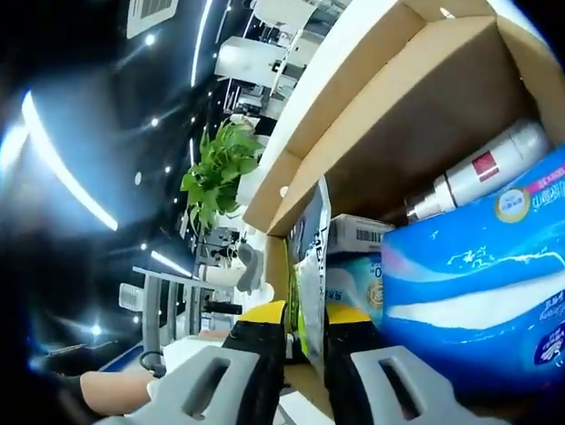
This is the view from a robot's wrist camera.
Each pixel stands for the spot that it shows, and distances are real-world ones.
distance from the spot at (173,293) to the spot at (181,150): 315.7 cm.
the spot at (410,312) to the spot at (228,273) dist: 64.0 cm.
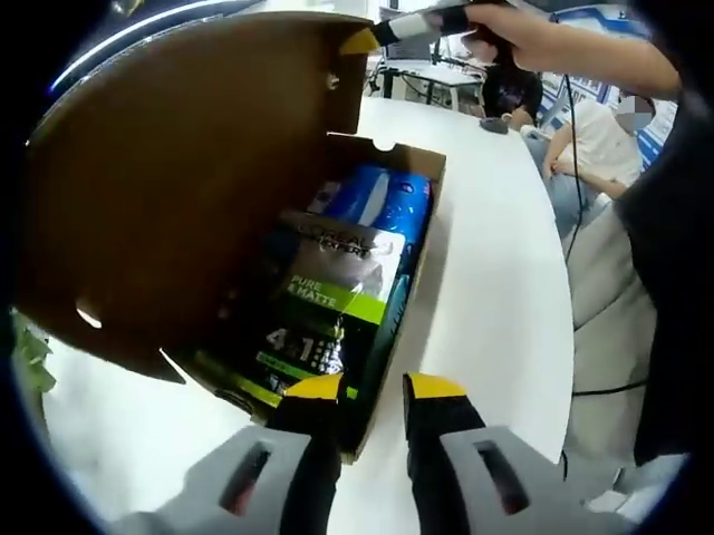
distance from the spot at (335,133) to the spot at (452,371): 30.0 cm.
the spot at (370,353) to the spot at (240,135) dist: 18.3 cm.
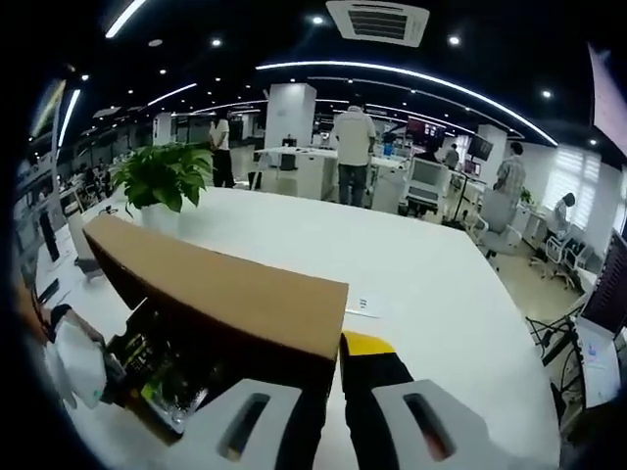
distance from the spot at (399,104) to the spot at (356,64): 272.2 cm.
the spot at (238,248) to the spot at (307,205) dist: 42.5 cm.
